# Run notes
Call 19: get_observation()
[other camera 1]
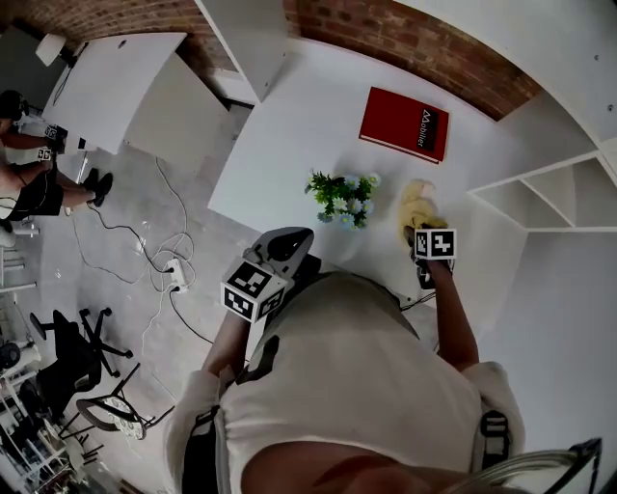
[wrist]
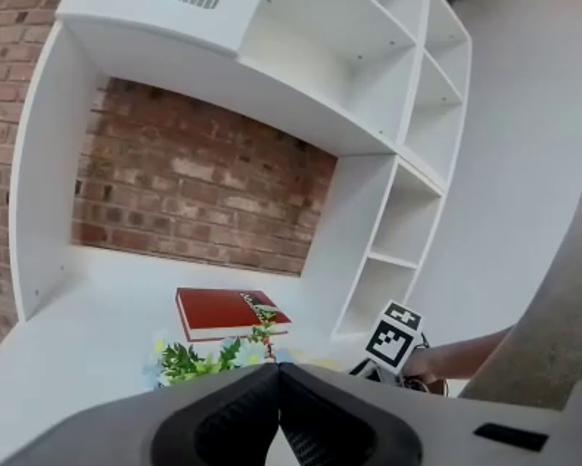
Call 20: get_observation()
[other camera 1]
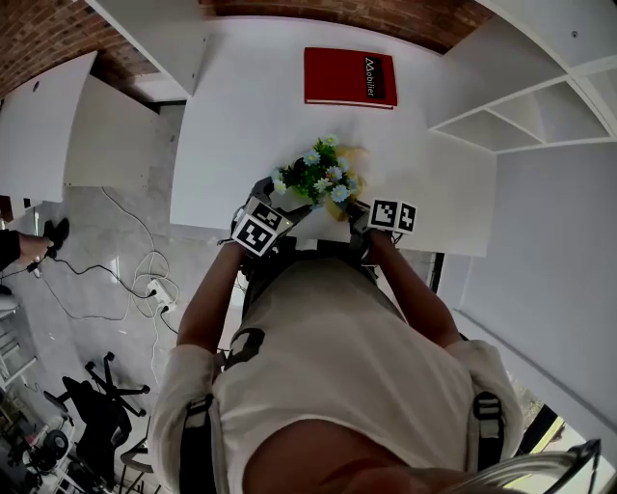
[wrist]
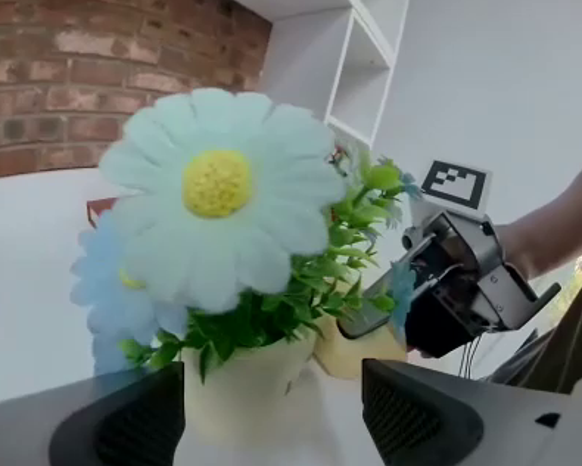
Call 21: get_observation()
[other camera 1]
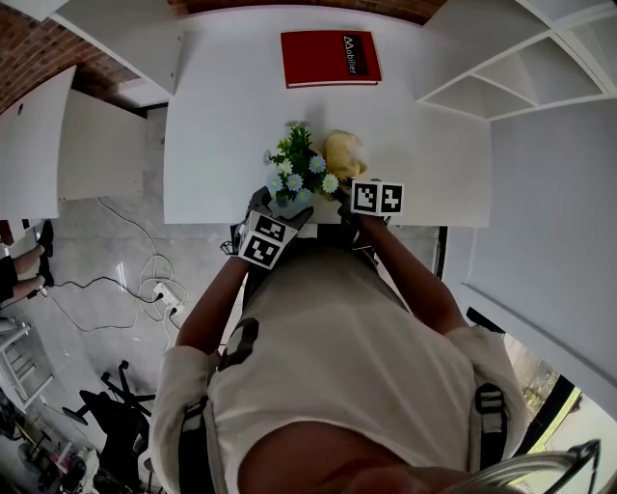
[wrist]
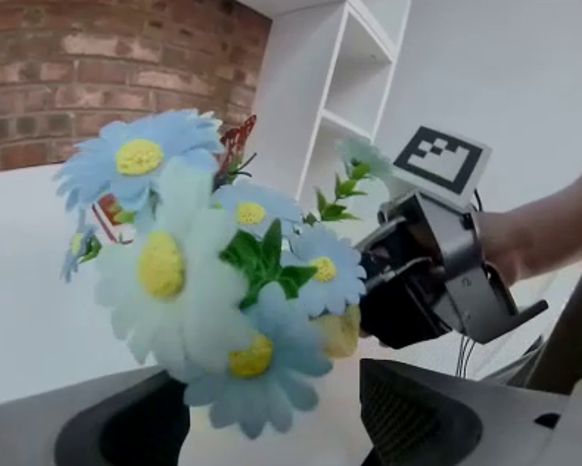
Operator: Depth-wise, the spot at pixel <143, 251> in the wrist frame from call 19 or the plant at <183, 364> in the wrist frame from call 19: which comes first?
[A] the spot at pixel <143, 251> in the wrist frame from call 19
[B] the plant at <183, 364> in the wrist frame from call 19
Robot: B
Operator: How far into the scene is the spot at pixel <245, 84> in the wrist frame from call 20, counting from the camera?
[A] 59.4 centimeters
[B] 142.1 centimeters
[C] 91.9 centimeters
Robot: A
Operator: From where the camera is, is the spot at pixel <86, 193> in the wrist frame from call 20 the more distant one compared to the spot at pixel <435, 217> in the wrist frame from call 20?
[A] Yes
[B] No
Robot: A
